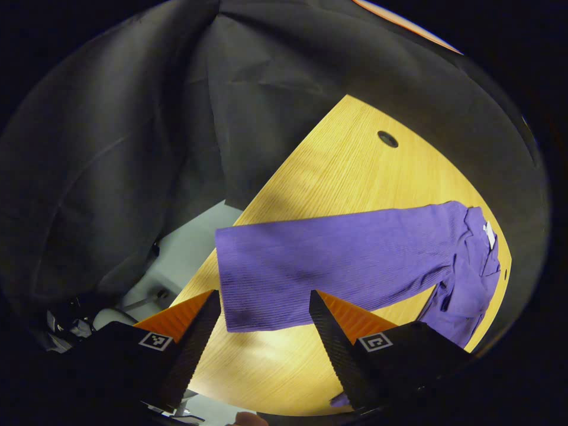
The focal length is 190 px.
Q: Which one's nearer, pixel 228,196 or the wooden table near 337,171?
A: wooden table near 337,171
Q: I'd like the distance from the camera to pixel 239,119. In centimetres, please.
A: 60.9
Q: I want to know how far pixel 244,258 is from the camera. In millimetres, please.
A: 183
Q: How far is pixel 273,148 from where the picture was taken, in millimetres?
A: 686
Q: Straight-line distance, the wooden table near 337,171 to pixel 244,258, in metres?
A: 0.186
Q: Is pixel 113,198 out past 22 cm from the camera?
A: yes
